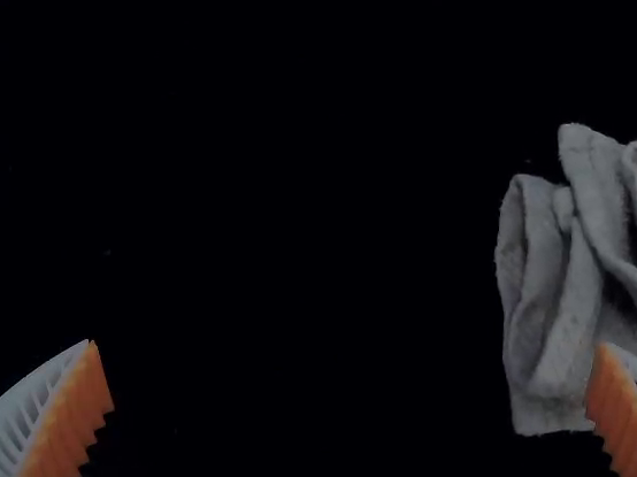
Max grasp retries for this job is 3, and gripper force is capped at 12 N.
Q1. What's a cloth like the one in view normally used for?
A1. Wiping or drying things

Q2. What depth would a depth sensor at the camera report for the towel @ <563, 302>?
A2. ~181 millimetres.

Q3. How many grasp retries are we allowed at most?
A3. We're allowed at most 3 grasp retries.

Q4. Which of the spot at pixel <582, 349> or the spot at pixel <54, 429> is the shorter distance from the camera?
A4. The spot at pixel <54, 429>.

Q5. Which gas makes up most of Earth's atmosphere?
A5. Nitrogen

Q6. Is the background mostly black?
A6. Yes, mostly black

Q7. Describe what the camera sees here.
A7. A crumpled grey cloth lies on a black surface at the right, with orange-and-white ribbed gripper fingers at the lower left and right edges.

